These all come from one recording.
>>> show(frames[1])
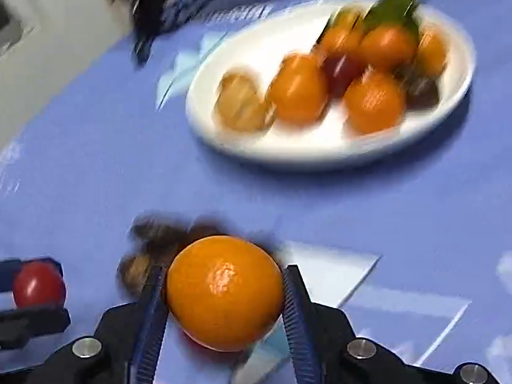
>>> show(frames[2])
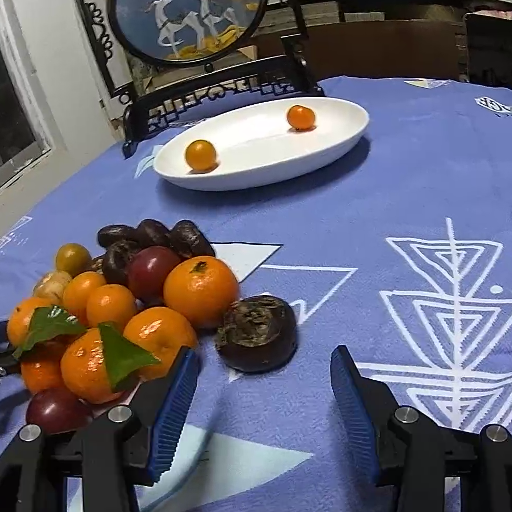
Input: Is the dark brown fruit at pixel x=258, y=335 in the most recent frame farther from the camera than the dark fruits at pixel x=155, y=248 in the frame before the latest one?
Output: no
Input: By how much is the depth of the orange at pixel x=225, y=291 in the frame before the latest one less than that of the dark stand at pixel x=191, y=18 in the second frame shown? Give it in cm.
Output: 34 centimetres
